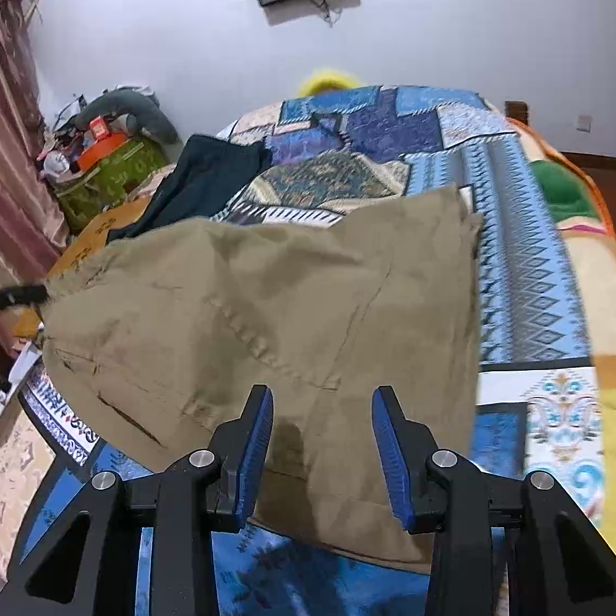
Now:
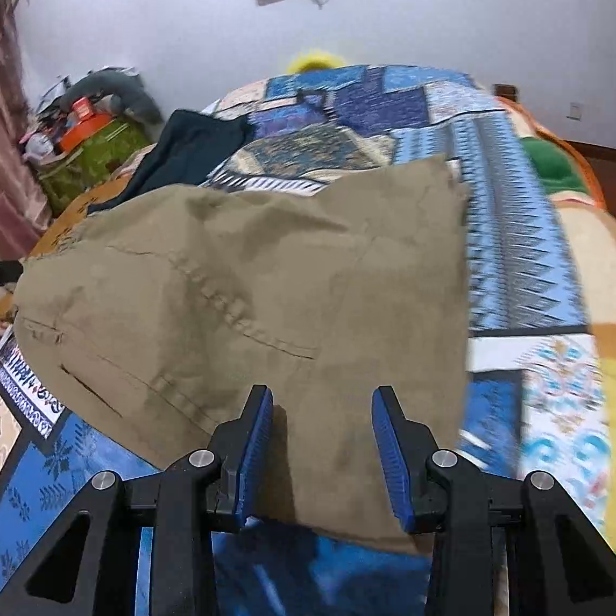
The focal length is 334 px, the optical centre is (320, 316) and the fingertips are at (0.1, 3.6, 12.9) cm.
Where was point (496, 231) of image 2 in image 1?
[505, 263]
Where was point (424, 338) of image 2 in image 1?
[435, 371]
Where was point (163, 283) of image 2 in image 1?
[189, 315]
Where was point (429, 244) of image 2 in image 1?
[441, 279]
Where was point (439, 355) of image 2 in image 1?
[448, 387]
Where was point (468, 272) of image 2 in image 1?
[478, 306]
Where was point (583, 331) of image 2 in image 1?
[585, 363]
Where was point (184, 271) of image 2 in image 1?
[209, 305]
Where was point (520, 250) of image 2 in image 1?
[528, 283]
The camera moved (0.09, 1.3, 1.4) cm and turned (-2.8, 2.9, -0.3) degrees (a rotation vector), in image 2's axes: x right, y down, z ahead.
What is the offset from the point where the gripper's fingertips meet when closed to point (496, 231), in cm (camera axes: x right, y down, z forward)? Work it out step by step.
In image 1: (505, 263)
Lens distortion: too large to triangulate
Estimated depth ~ 22.8 cm
Right of the camera ~ 13.8 cm
Down from the camera ~ -6.6 cm
From the fingertips = (right, down, depth) - fingertips = (13.8, -6.6, 22.8) - (0.1, 3.6, 12.9) = (13.7, -10.2, 9.9) cm
Between the fingers? no
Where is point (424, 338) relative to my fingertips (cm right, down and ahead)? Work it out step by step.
In image 1: (435, 371)
Lens distortion: too large to triangulate
Estimated depth ~ 16.9 cm
Right of the camera ~ 5.5 cm
Down from the camera ~ 1.2 cm
From the fingertips = (right, down, depth) - fingertips = (5.5, 1.2, 16.9) - (0.1, 3.6, 12.9) = (5.4, -2.4, 4.0) cm
Between the fingers? no
